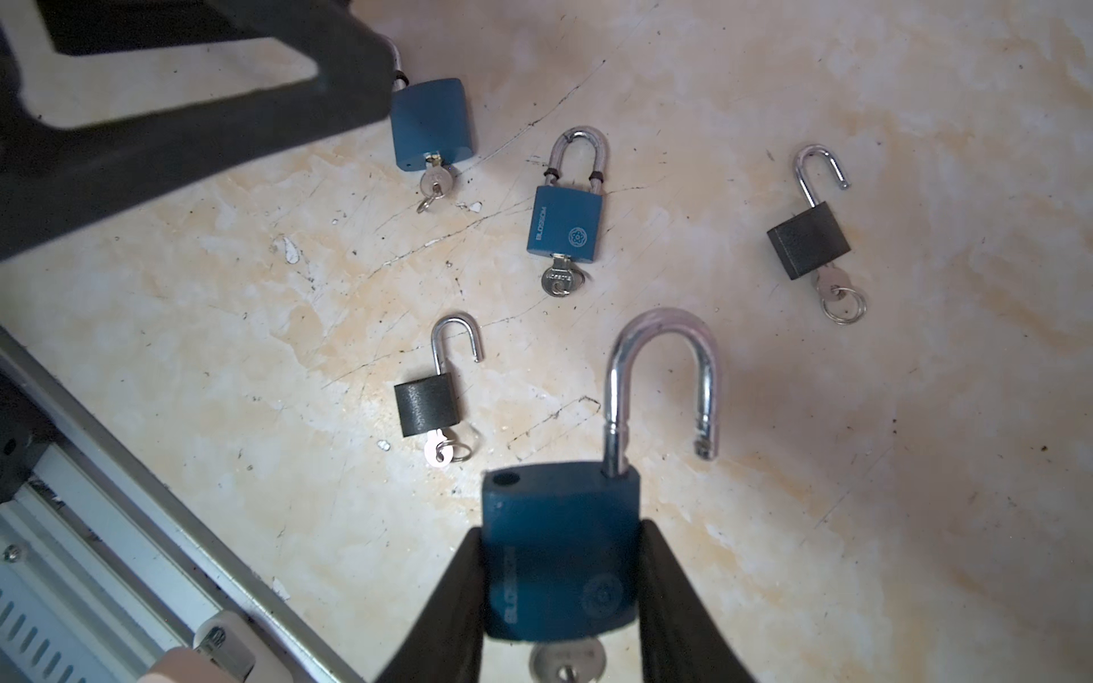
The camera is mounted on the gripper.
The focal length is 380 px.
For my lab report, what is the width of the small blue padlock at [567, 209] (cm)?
3.6 cm

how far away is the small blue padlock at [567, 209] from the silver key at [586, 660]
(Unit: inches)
7.1 in

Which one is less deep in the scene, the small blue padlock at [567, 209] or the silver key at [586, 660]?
the silver key

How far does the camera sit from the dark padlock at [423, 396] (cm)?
21.2 cm

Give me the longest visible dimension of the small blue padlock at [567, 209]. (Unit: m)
0.094 m

